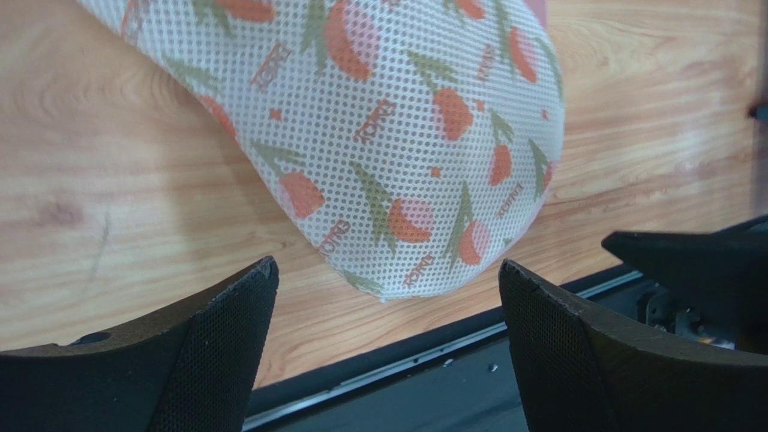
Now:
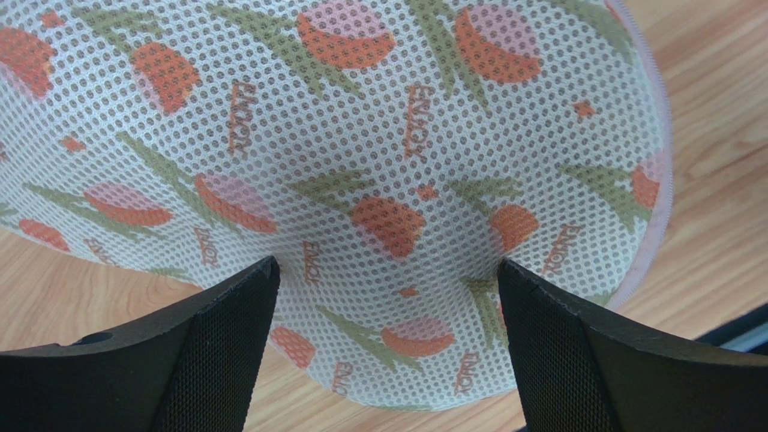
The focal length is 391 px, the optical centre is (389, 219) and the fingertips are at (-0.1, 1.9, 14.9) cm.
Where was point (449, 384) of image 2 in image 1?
[403, 274]
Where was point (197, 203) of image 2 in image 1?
[318, 22]
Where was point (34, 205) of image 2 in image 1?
out of view
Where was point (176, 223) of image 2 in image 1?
[264, 30]
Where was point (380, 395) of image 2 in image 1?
[357, 262]
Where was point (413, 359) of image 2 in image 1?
[394, 240]
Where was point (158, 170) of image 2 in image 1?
out of view
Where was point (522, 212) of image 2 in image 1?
[507, 154]
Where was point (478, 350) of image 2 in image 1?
[436, 256]
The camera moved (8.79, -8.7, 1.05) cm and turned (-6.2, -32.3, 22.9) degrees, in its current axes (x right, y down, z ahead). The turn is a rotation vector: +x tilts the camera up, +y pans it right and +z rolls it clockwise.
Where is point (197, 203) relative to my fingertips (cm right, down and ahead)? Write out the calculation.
In image 1: (318, 22)
Lens distortion: small
Corrected for the turn = (318, 22) rotated by (6.2, 32.3, -22.9) degrees = (454, -33)
Parallax in x = 454 - 197 = 257 px
Pixels from centre = 454 - 389 = 65 px
Depth = (focal length * move right - pixels from centre * move ahead) / parallax = (391 * 8.79 - 65 * 1.05) / 257 = (3436.89 - 68.25) / 257 = 3368.64 / 257 = 13.1 cm
Right of the camera = (x - centre x) * depth / focal length = (197 - 389) * 13.1 / 391 = -6.4 cm
Down from the camera = (y - centre y) * depth / focal length = (203 - 219) * 13.1 / 391 = -0.5 cm
Offset = (right, down, depth) - fingertips = (-6.4, -0.5, 13.1) - (-0.1, 1.9, 14.9) = (-6.3, -2.4, -1.8) cm
Would the fingertips close on that exact spot? no
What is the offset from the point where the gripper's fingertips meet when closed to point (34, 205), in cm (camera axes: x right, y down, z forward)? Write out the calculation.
In image 1: out of view, so can't triangulate
Depth: about 14.7 cm
Right of the camera: about -13.5 cm
Down from the camera: about -0.6 cm
Offset = (right, down, depth) - fingertips = (-13.5, -0.6, 14.7) - (-0.1, 1.9, 14.9) = (-13.4, -2.5, -0.2) cm
Would the fingertips close on that exact spot? no
